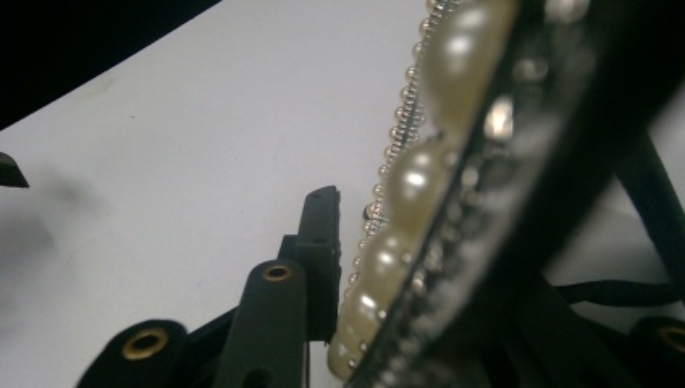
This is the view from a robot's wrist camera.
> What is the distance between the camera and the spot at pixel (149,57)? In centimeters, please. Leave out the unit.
40.0
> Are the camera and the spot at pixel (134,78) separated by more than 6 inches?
Yep.
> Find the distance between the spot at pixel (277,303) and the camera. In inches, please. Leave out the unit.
2.4
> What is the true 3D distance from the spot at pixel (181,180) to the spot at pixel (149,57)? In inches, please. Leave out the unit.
10.1
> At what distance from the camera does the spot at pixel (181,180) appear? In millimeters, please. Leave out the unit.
227
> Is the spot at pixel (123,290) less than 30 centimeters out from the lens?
Yep.
